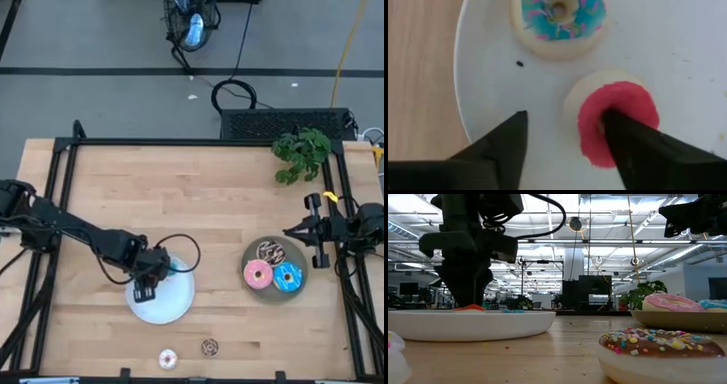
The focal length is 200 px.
> What's the distance between the gripper's fingertips and the round white plate at 695,34, in inches? Digits only.
3.4
